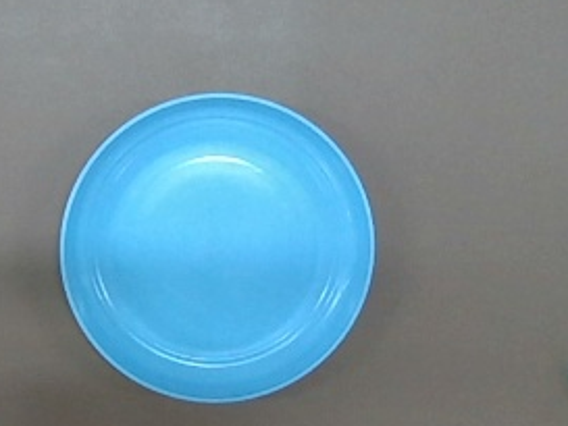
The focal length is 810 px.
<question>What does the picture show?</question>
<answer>A round, shiny blue plate sits on a plain grey-brown surface.</answer>
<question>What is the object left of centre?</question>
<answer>A blue plate</answer>
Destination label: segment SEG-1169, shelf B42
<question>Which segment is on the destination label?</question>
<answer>The segment on the label is SEG-1169.</answer>
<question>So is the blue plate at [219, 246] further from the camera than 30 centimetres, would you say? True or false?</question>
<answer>True.</answer>
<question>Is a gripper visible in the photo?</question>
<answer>No, none is visible.</answer>
